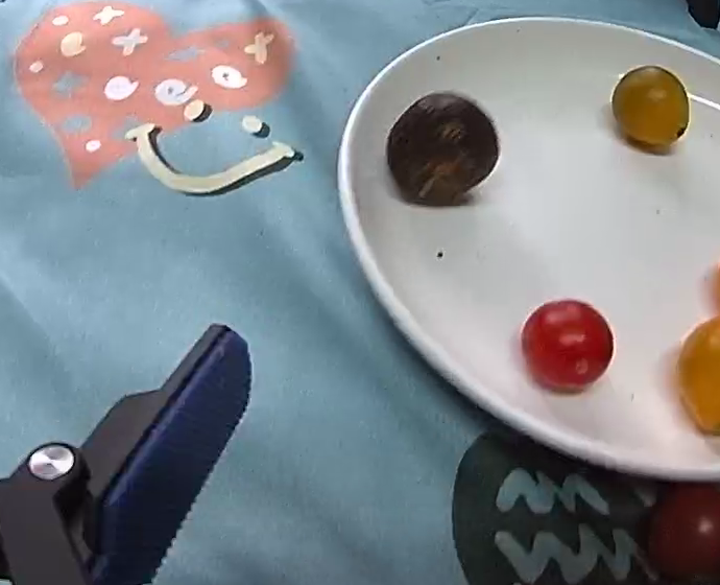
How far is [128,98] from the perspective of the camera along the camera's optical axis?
29.2cm

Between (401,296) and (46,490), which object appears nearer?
(46,490)

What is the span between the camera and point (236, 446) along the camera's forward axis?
0.202 m

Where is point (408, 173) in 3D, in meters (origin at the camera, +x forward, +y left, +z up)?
(0.248, -0.019, 0.046)

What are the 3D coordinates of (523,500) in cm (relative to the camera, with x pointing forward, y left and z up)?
(18.6, -4.7, -6.6)

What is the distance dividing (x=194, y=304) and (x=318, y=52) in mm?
162

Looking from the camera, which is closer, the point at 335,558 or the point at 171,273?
the point at 335,558

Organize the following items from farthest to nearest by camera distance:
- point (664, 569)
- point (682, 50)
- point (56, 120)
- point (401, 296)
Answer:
point (682, 50)
point (56, 120)
point (401, 296)
point (664, 569)

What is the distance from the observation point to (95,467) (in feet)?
0.271

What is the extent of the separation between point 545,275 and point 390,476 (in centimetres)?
10.1

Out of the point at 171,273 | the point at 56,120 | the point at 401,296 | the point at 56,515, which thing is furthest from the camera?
the point at 56,120

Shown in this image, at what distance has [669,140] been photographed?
279 millimetres

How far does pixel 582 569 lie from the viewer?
175mm

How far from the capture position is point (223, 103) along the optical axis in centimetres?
29.5

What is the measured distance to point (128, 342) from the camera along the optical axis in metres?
0.220

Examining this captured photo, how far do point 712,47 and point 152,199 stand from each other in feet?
1.241

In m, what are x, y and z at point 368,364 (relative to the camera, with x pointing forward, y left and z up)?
(0.220, -0.003, -0.024)

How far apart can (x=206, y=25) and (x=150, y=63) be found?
1.78 inches

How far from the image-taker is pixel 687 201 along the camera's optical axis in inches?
10.67

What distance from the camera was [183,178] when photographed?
0.872 feet

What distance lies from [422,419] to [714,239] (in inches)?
6.27

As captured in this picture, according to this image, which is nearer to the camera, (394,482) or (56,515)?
(56,515)

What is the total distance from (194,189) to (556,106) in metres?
0.182
